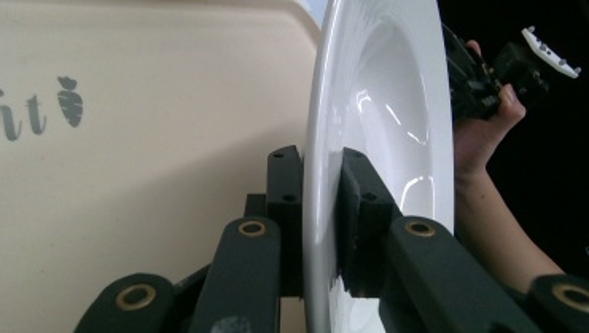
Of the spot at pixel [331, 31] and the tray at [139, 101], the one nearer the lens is the spot at pixel [331, 31].
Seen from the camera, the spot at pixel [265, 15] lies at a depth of eleven inches.
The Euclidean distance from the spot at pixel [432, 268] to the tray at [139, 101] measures five inches.
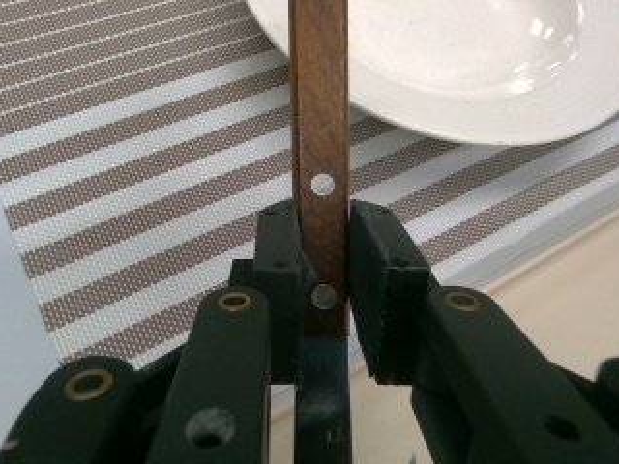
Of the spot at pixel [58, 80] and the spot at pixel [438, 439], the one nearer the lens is the spot at pixel [438, 439].
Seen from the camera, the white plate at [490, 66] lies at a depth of nine inches.
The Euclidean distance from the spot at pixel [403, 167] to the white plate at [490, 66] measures three inches.
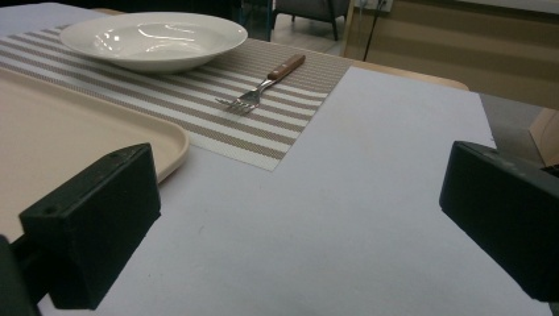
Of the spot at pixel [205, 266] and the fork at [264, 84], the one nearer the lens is the spot at pixel [205, 266].
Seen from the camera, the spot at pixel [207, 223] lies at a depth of seven inches.
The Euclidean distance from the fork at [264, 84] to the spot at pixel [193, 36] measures seven inches.
